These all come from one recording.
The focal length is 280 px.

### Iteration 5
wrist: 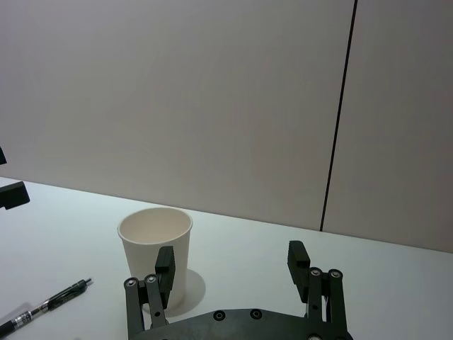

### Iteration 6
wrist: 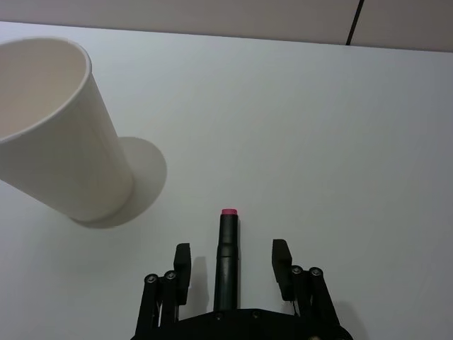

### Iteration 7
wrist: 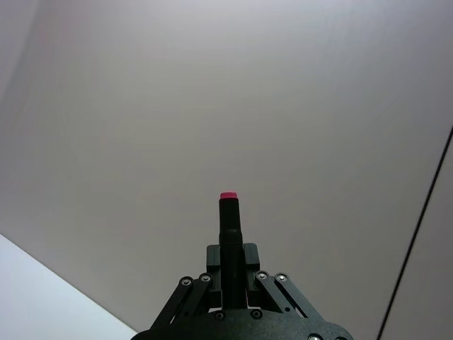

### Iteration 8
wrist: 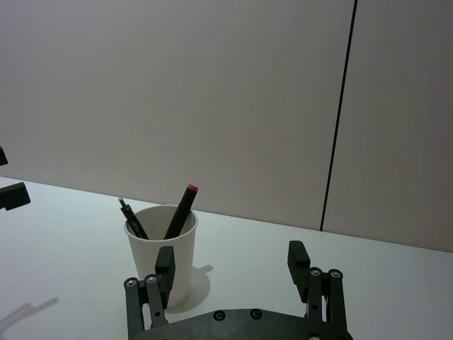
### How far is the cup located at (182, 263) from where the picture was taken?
34.2 cm

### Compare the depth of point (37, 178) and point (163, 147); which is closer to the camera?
Point (163, 147)

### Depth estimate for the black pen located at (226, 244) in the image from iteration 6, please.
19.5 cm

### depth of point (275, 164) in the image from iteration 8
51.8 cm

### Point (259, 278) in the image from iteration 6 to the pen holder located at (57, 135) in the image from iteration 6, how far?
16.0 cm

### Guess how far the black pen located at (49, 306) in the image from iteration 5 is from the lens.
35.3 cm

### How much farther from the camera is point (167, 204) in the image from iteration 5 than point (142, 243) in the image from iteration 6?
40.6 cm

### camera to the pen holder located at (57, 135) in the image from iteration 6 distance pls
14.1 cm

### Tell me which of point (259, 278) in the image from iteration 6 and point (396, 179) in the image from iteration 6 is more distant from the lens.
Point (396, 179) in the image from iteration 6

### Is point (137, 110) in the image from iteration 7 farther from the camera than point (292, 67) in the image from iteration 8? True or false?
True

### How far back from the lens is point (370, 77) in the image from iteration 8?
41.9 cm

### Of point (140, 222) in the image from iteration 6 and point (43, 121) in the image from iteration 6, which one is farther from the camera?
Point (140, 222) in the image from iteration 6

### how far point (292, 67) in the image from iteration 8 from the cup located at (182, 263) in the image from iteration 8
34.2 cm

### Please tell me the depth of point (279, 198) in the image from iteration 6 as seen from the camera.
23.5 cm

